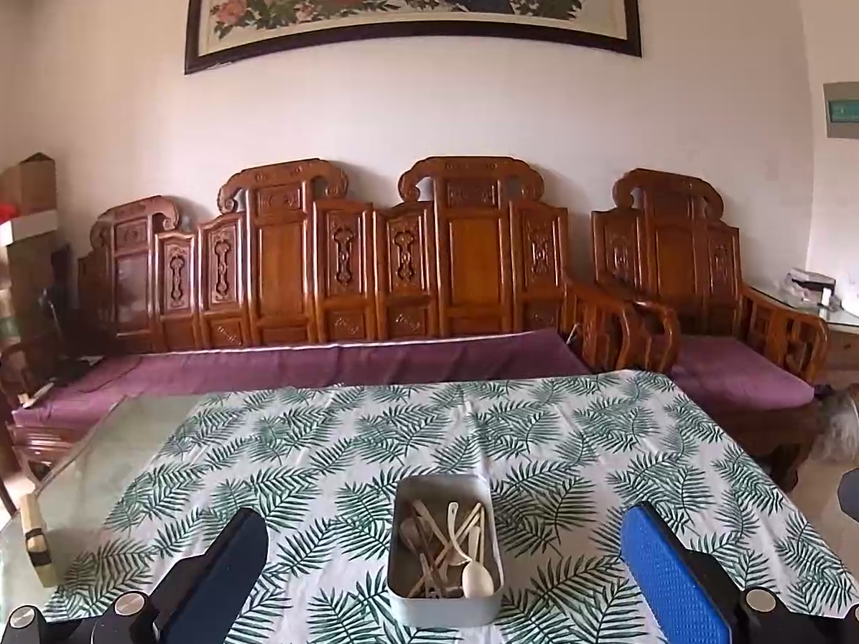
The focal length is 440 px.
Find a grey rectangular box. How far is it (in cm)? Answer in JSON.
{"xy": [444, 604], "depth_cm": 40.1}
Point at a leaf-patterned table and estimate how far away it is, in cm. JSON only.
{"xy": [590, 472], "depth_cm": 66.2}
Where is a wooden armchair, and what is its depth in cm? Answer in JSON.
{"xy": [698, 328], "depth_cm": 157.2}
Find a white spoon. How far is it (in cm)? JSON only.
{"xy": [477, 579], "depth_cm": 43.0}
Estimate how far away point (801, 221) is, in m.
1.510
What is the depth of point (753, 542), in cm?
48.2
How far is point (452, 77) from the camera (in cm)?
131.9
